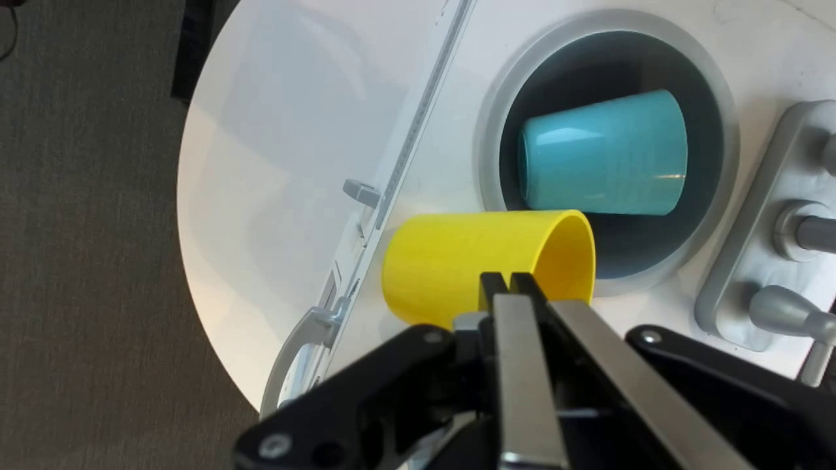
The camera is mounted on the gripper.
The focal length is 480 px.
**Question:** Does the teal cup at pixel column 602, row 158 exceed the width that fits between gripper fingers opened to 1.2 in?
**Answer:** yes

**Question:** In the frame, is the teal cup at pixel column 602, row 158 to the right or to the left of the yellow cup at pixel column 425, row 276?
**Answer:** right

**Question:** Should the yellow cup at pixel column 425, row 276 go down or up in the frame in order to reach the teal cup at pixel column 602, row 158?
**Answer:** up

